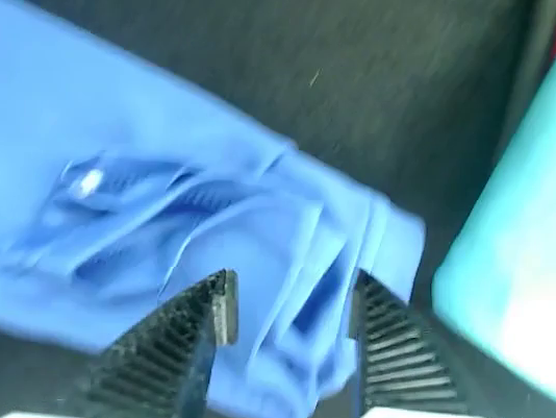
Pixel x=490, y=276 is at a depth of 16 cm.
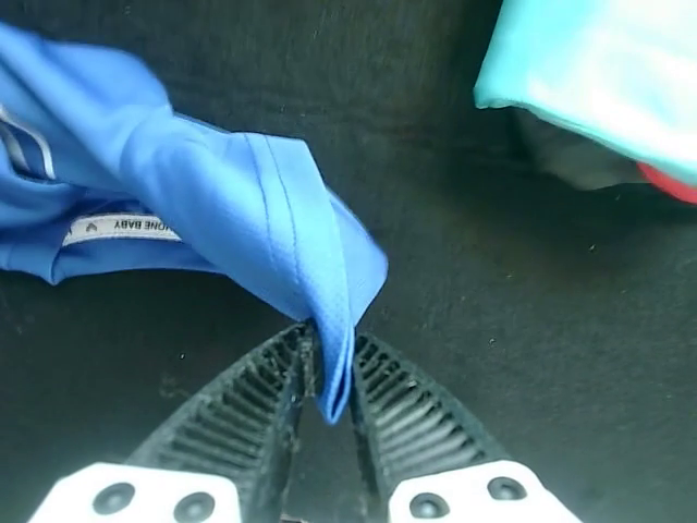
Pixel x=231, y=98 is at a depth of 25 cm.
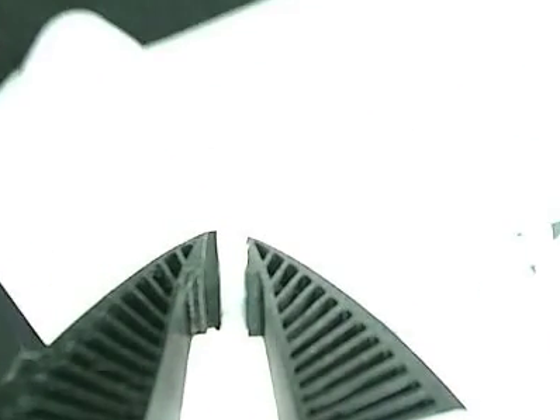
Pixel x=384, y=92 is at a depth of 14 cm.
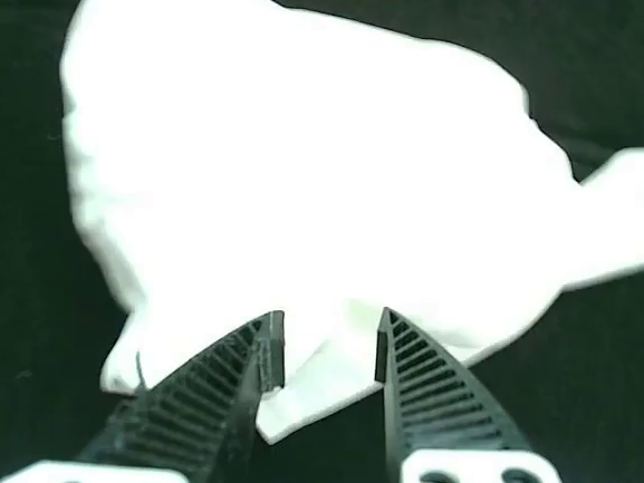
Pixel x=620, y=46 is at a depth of 16 cm.
